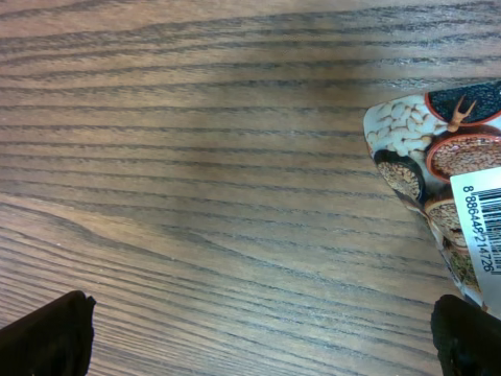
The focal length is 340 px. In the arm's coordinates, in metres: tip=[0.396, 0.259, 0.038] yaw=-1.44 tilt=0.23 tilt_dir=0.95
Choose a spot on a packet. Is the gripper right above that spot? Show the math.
Packet: at (488, 153)
Spot straight below the gripper: (289, 244)
Gap right in the picture ≈ 0.057 m
Gap up in the picture ≈ 0.043 m
Picture right, in the arm's axes = (cos(yaw), sin(yaw)) = (cos(-1.44), sin(-1.44)) = (0.130, -0.991)
Picture up, in the arm's axes = (-sin(yaw), cos(yaw)) = (0.991, 0.130)
Move = gap right · picture right + gap up · picture up = 0.057 · (0.130, -0.991) + 0.043 · (0.991, 0.130) = (0.050, -0.051) m
New position = tip + move = (0.396, 0.259) + (0.050, -0.051) = (0.446, 0.208) m
Distance to move = √(0.050² + (-0.051)²) = 0.071 m
Lined up (within 0.02 m)? 0.071 ≥ 0.02, so no
